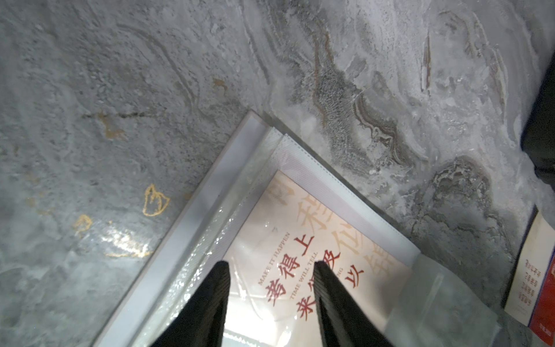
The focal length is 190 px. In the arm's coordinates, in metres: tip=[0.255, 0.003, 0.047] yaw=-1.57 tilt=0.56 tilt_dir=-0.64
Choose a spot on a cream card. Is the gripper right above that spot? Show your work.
Cream card: at (291, 234)
Where the gripper would land: (257, 248)
Offset right in the image ≈ 0.023 m
Offset up in the image ≈ 0.005 m
Image right, in the arm's axes = (cos(yaw), sin(yaw)) = (cos(-1.57), sin(-1.57)) = (0.001, -1.000)
Image up, in the arm's axes = (-sin(yaw), cos(yaw)) = (1.000, 0.001)
Move = offset right · image right + offset up · image up = 0.023 · (0.001, -1.000) + 0.005 · (1.000, 0.001) = (0.005, -0.023) m
Target = tip + move = (0.255, 0.003) + (0.005, -0.023) = (0.260, -0.020) m
Length of the move = √(0.005² + (-0.023)²) = 0.024 m
Lined up (within 0.02 m)? 0.024 ≥ 0.02, so no
